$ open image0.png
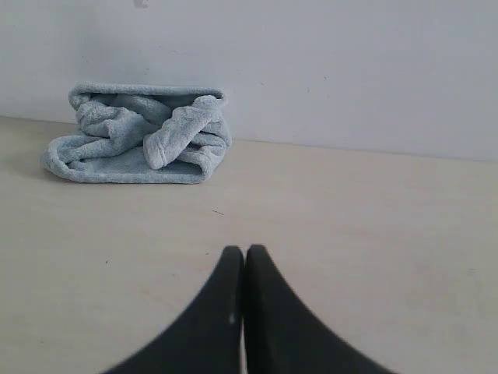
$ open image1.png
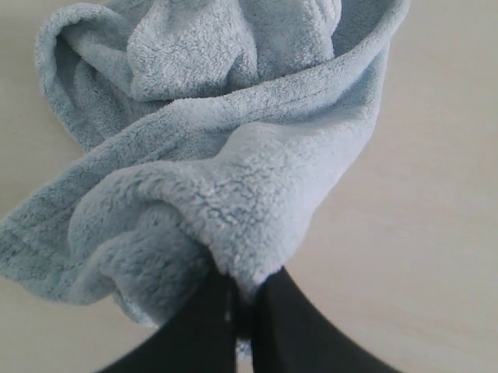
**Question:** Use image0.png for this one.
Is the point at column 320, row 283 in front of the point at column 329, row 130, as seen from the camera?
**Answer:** Yep

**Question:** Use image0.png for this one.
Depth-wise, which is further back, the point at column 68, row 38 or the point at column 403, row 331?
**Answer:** The point at column 68, row 38

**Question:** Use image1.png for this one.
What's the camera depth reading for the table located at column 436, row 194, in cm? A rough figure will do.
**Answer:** 30 cm

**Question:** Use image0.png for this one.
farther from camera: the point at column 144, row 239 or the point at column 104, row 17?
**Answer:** The point at column 104, row 17

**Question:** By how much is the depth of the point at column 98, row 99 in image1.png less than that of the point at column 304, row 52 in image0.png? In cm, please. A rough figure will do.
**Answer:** 29 cm

